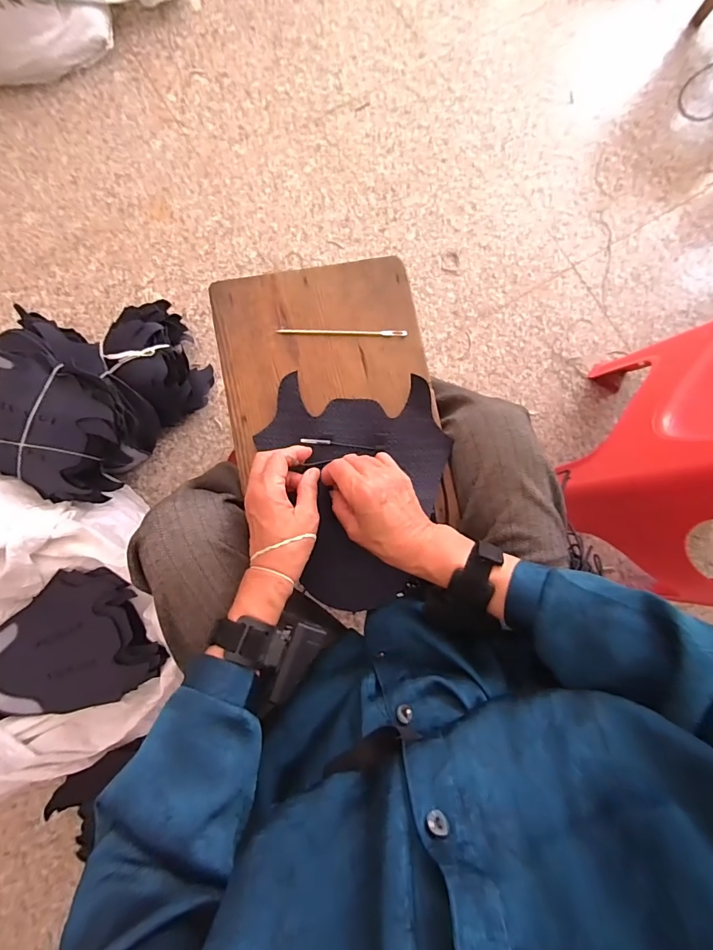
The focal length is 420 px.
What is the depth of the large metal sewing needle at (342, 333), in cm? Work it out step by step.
Opposite edges: (275, 332), (408, 334)
Actual size ≈ 15.2 cm
Apparent size = √((408 − 275)² + (334 − 332)²) = 133 px
Depth = focal length × actual size ÷ apparent size = 420 × 15.2 ÷ 133 = 48.0 cm
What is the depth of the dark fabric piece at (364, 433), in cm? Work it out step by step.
Opposite edges: (354, 399), (354, 614)
Actual size ≈ 23.1 cm
Apparent size = 614 − 399 = 215 px
Depth = focal length × actual size ÷ apparent size = 420 × 23.1 ÷ 215 = 45.1 cm
